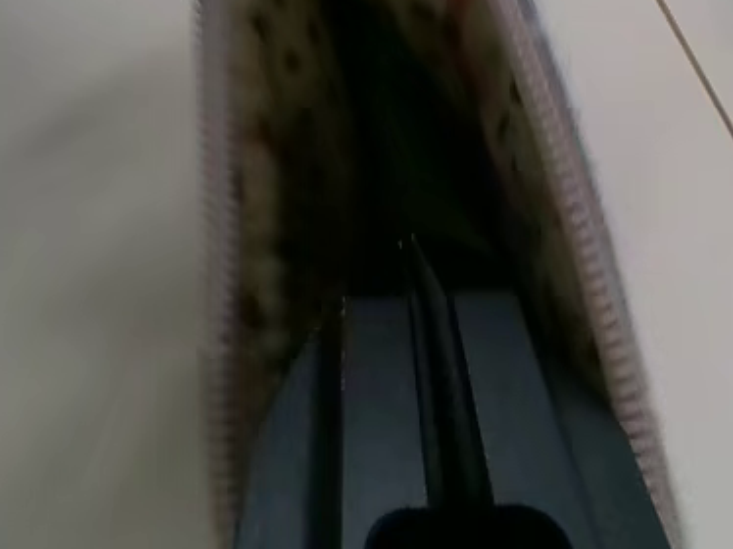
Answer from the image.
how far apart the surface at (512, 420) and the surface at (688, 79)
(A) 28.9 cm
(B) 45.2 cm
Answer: A
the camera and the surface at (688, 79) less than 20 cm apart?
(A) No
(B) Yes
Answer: A
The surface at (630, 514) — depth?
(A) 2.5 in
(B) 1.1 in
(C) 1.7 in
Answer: A
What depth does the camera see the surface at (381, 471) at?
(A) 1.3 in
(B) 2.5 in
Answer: B
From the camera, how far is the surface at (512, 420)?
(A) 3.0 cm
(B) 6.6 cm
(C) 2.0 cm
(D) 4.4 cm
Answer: B
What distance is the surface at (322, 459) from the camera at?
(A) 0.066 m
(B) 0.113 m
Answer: A
